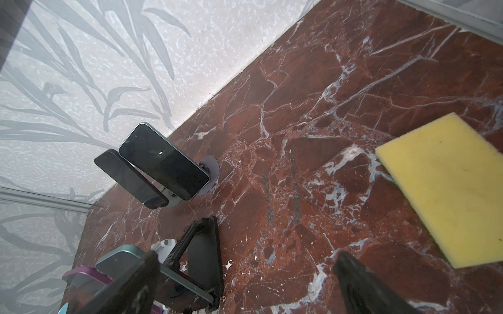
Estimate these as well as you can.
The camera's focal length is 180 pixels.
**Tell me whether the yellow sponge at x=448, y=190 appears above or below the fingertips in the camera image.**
above

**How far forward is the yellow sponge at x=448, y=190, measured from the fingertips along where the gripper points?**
about 2.5 inches

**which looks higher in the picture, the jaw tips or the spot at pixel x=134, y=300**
the jaw tips

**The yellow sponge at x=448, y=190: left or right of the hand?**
right

